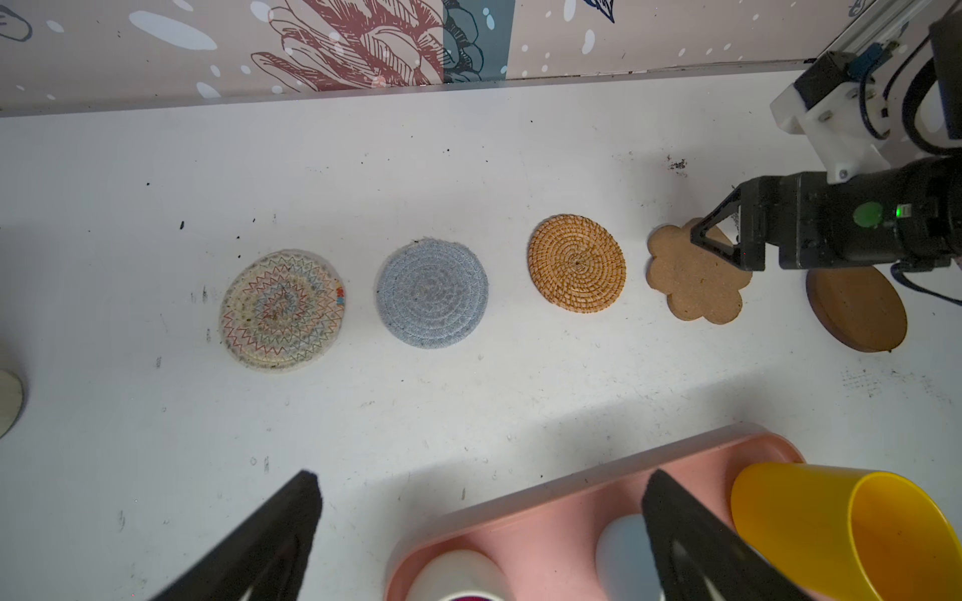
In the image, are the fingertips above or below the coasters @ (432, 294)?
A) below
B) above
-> A
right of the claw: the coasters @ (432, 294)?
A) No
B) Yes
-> A
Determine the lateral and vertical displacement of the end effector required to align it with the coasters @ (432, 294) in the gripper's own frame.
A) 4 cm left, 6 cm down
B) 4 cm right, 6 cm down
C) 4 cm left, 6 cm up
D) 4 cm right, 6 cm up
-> A
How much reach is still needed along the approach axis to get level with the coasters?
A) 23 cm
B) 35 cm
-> A
